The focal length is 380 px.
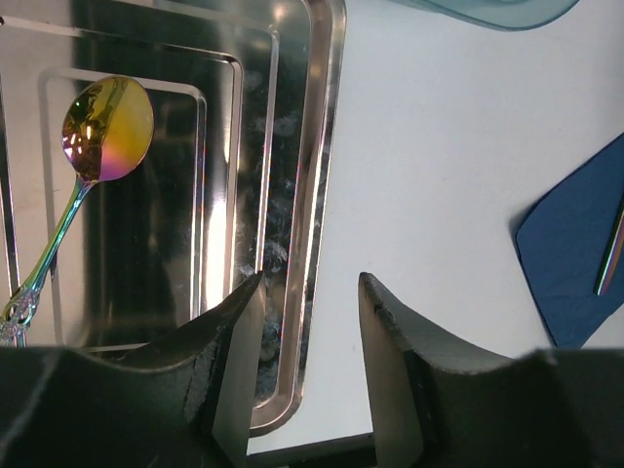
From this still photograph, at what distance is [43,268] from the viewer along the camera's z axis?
23.3 centimetres

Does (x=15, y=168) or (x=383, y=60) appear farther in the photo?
(x=383, y=60)

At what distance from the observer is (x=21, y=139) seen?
0.21 metres

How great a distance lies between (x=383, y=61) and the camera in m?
0.27

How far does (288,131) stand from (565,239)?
31.1 centimetres

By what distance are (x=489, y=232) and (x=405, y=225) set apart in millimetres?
93

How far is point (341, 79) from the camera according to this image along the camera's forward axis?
0.27 meters

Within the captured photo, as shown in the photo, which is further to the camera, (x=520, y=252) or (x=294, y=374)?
(x=520, y=252)

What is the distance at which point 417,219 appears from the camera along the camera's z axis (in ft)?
1.05

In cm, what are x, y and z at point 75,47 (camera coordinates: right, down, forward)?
(-13.3, -10.5, 20.9)

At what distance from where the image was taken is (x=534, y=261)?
1.240ft

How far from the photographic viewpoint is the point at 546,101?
1.086 ft

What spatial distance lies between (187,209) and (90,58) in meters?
0.10

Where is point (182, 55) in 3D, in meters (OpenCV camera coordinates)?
(-0.080, -0.109, 0.227)

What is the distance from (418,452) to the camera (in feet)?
0.24

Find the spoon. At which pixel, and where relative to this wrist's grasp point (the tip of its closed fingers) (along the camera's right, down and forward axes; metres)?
[102,132], offset (-0.111, -0.073, 0.050)

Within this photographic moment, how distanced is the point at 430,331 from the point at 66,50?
23.8 cm

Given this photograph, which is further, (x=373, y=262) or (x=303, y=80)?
(x=373, y=262)
